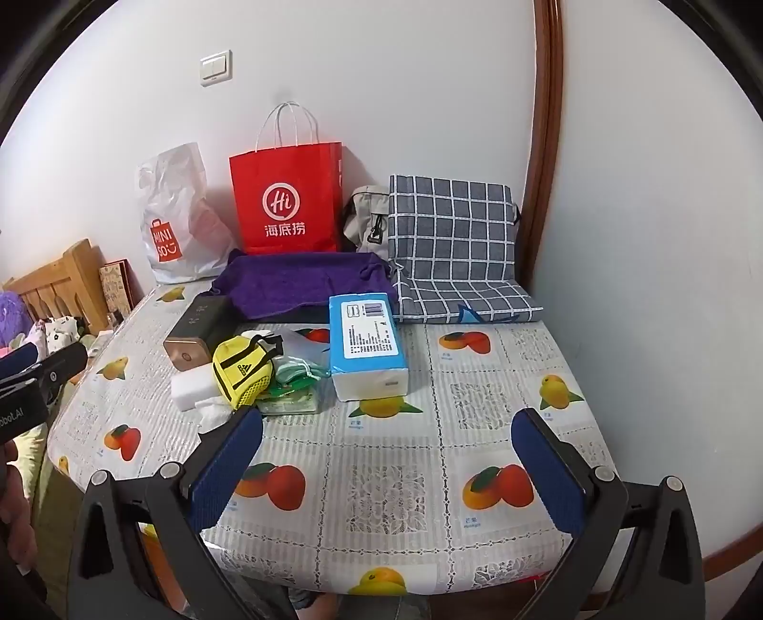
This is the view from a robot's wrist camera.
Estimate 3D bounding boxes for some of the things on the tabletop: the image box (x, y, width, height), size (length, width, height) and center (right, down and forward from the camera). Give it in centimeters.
1. blue and white box: [329, 293, 80, 109]; [14.6, 8.7, 5.9]; [-2.3, 4.9, 39.1] cm

